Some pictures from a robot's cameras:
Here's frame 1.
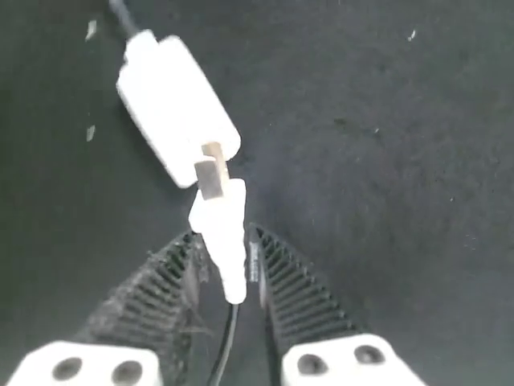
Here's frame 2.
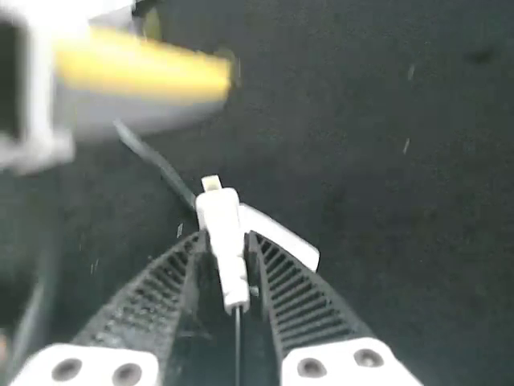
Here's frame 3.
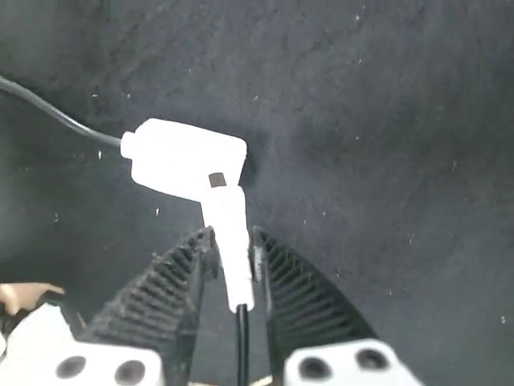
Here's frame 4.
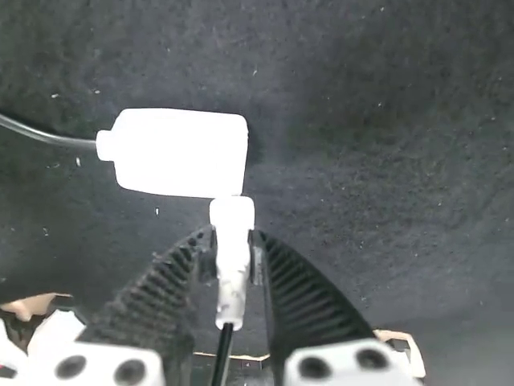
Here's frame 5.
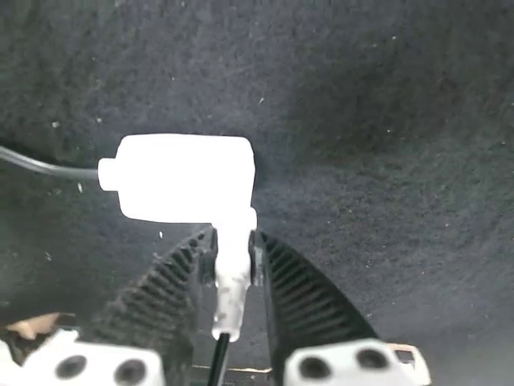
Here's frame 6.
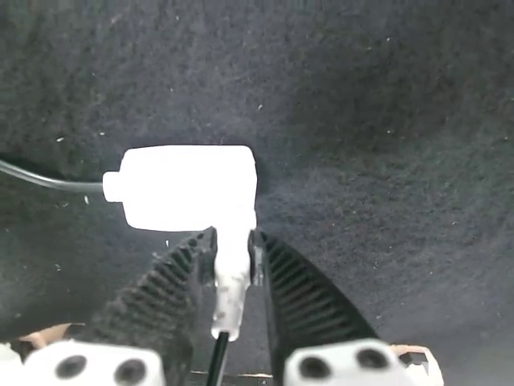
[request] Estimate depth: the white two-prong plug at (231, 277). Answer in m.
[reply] 0.124 m
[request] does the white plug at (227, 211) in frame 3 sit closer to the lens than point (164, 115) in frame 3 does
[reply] Yep
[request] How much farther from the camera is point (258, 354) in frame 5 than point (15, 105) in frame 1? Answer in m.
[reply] 0.100 m
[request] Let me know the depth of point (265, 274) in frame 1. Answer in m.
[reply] 0.107 m
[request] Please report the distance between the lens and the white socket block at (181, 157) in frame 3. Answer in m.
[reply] 0.164 m
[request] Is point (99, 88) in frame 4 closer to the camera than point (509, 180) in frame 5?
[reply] Yep
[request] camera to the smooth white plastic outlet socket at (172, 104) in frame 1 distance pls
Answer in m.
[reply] 0.144 m
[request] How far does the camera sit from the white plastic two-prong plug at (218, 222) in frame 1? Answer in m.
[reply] 0.126 m
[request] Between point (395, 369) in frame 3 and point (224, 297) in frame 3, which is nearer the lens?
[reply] Point (395, 369) in frame 3
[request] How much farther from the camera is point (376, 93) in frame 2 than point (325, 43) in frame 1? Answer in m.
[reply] 0.070 m
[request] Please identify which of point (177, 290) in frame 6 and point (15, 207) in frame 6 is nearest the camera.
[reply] Point (177, 290) in frame 6
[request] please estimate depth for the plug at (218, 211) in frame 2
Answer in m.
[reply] 0.132 m
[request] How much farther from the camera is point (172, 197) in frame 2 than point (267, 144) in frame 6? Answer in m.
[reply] 0.069 m
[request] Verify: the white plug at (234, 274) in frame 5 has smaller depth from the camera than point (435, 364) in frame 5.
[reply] Yep
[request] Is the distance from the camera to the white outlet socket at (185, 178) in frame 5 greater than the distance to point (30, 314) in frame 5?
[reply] Nope
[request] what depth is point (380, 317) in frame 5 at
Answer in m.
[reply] 0.223 m
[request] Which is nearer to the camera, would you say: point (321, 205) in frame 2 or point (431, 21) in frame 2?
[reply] Point (321, 205) in frame 2
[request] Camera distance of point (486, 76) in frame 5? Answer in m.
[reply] 0.126 m
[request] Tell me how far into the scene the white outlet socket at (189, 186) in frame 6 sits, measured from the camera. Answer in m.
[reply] 0.132 m
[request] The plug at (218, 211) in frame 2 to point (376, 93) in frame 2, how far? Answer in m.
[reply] 0.157 m
